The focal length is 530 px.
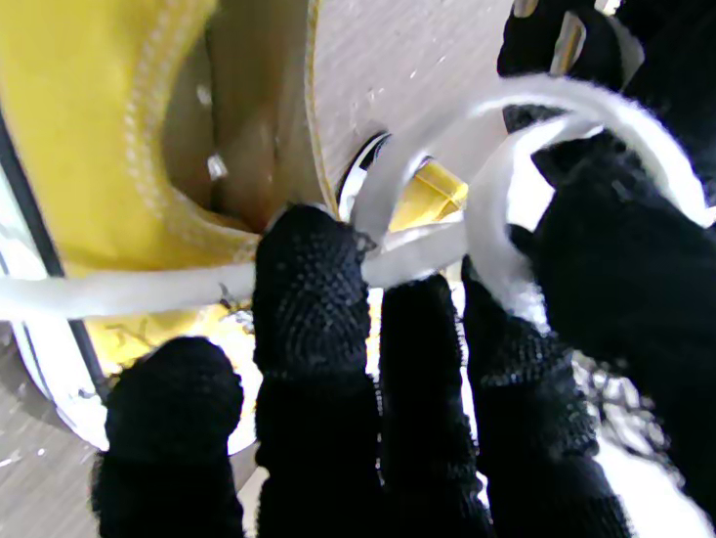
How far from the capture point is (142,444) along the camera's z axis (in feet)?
0.28

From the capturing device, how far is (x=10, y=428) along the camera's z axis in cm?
18.2

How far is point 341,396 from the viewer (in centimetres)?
9.1

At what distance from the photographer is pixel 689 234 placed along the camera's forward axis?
0.06m

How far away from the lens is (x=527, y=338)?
0.10 metres

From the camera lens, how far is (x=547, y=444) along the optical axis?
0.10m

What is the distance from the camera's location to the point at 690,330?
57 millimetres

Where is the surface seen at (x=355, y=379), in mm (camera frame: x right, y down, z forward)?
(0, 19, 92)

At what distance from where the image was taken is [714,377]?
5.4 centimetres

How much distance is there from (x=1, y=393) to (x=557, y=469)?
0.537ft

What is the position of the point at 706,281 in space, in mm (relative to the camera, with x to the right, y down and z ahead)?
(40, 1, 59)

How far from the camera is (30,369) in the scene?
0.544ft

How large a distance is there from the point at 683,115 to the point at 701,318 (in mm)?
62

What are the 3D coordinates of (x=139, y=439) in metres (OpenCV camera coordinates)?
(-0.035, 0.027, 0.086)
